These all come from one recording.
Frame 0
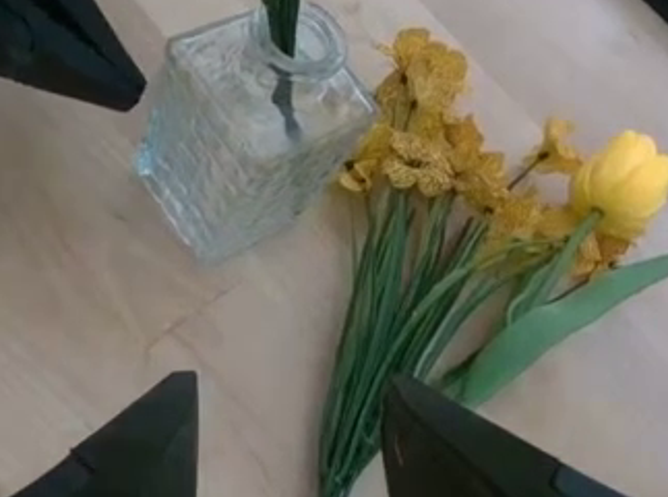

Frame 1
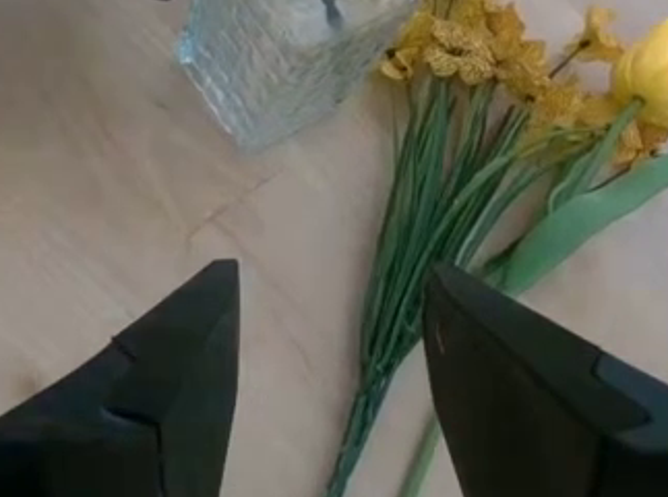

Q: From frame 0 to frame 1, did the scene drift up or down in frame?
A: up
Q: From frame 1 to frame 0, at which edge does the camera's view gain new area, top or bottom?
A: top
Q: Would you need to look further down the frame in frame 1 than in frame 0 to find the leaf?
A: no
